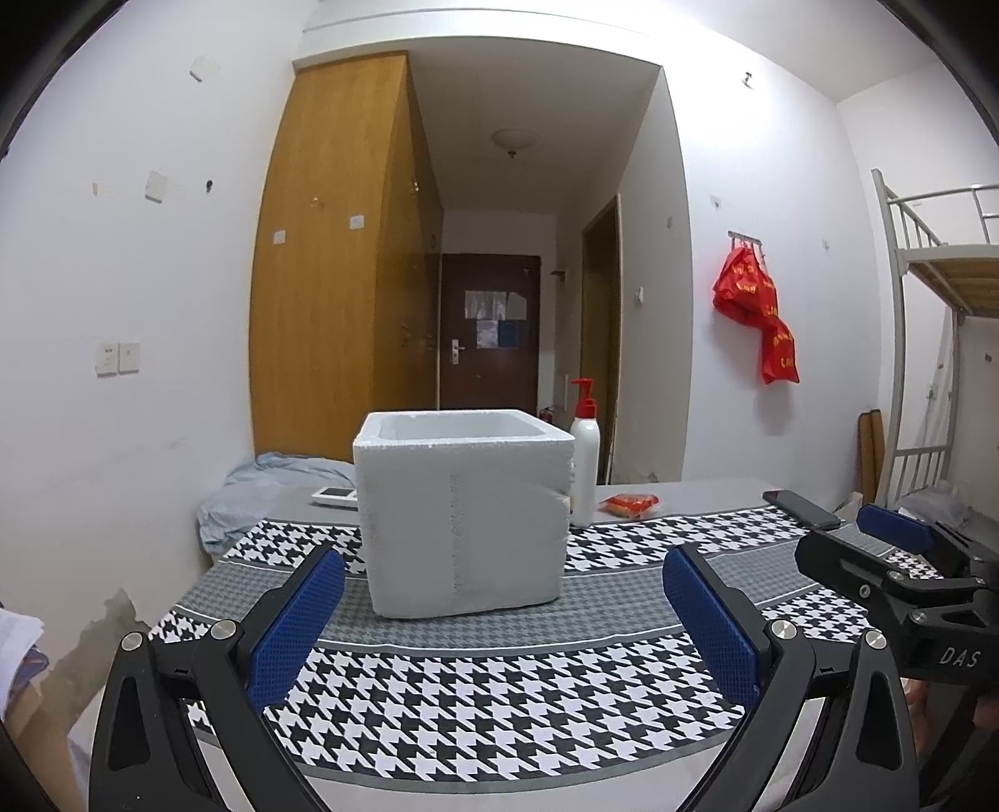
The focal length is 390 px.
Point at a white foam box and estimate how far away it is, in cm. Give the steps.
Position in the image: (465, 509)
Endpoints: (358, 516), (569, 512)
Size in pixels = √((569 − 358)² + (516 − 512)²) = 211 px
Physical size ≈ 17.3 cm
Depth = focal length × physical size / size in pixels = 390 × 17.3 / 211 = 32.0 cm
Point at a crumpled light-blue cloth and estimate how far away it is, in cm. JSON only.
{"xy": [262, 494], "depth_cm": 114.9}
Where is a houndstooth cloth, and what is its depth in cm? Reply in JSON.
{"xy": [499, 700], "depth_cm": 22.1}
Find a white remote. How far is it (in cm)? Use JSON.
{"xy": [334, 497], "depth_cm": 54.5}
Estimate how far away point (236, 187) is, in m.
1.007
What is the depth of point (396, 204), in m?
1.534
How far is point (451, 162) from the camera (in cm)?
250.9
